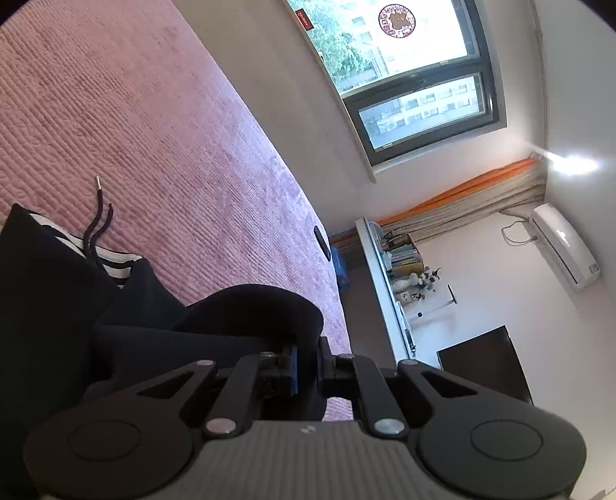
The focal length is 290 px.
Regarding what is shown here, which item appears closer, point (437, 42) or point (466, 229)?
point (437, 42)

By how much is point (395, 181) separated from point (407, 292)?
836 millimetres

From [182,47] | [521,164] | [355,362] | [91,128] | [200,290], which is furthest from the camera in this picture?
[521,164]

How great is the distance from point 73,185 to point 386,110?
6.388 feet

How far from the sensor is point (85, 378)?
14.7 centimetres

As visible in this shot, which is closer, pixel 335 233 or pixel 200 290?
pixel 200 290

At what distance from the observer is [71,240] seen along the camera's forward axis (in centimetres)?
17.7

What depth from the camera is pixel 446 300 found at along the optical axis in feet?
6.180

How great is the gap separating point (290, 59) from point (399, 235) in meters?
1.658

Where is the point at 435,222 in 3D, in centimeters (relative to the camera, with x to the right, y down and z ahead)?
(105.4, -37.1, 218.4)

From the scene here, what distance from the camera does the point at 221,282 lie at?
393mm

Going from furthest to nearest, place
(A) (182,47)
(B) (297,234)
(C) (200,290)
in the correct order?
(B) (297,234) → (A) (182,47) → (C) (200,290)

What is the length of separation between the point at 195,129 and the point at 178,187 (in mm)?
189

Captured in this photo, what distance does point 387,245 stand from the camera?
7.692 feet

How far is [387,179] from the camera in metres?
2.014

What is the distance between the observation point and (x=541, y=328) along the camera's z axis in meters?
1.426

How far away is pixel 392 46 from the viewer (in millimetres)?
1323

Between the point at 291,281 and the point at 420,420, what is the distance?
2.001ft

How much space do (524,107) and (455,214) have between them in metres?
1.107

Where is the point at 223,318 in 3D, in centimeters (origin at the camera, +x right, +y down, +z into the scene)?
(-5.0, 3.0, 16.3)

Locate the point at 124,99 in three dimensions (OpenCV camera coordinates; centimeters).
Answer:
(-25.6, -23.5, 28.7)

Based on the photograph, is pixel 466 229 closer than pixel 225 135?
No

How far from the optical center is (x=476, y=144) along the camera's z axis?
5.713ft
